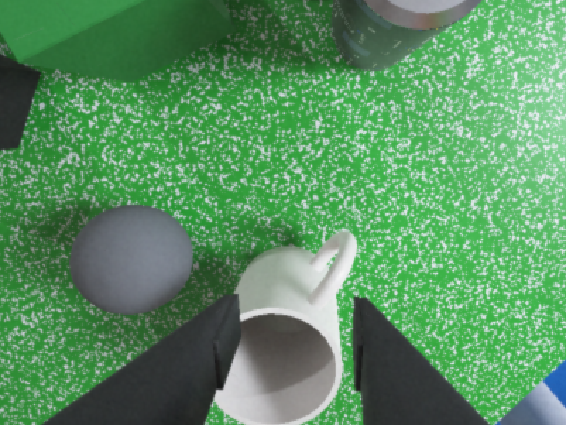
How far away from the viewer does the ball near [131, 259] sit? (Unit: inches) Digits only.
9.0

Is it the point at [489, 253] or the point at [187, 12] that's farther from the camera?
point at [489, 253]

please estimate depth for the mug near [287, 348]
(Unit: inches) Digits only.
10.9

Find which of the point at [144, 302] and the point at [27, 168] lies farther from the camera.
point at [27, 168]

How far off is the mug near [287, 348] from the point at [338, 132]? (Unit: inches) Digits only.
6.0

